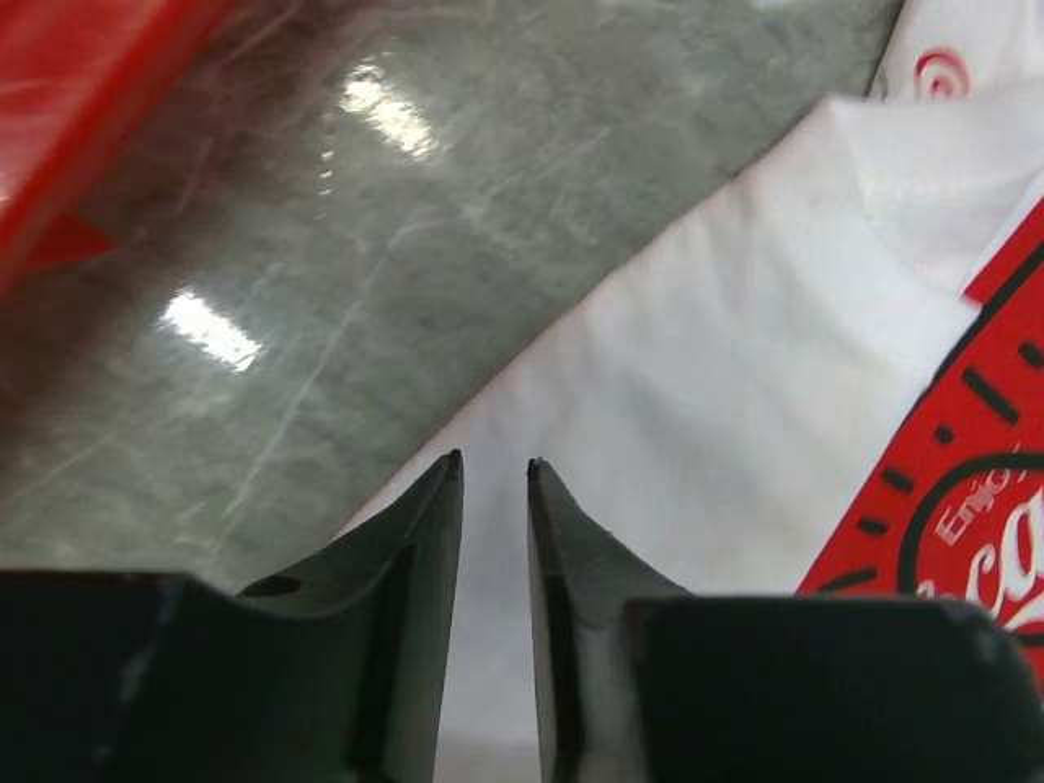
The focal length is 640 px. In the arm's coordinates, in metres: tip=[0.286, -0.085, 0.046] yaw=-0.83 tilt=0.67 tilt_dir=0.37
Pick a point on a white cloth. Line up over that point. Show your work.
White cloth: pixel (720, 398)
Where the gripper would land: (466, 427)
Offset right in the picture ≈ 0.076 m
Offset up in the picture ≈ 0.005 m
Picture right, in the arm's axes = (cos(yaw), sin(yaw)) = (cos(-0.83), sin(-0.83)) = (0.675, -0.738)
Picture up, in the arm's axes = (-sin(yaw), cos(yaw)) = (0.738, 0.675)
Move = offset right * picture right + offset up * picture up = 0.076 * (0.675, -0.738) + 0.005 * (0.738, 0.675) = (0.055, -0.053) m
Target = tip + move = (0.286, -0.085) + (0.055, -0.053) = (0.341, -0.138) m
Length of the move = sqrt(0.055^2 + (-0.053)^2) = 0.076 m
Lined up before moving (within 0.02 m)? 0.076 >= 0.02, so no
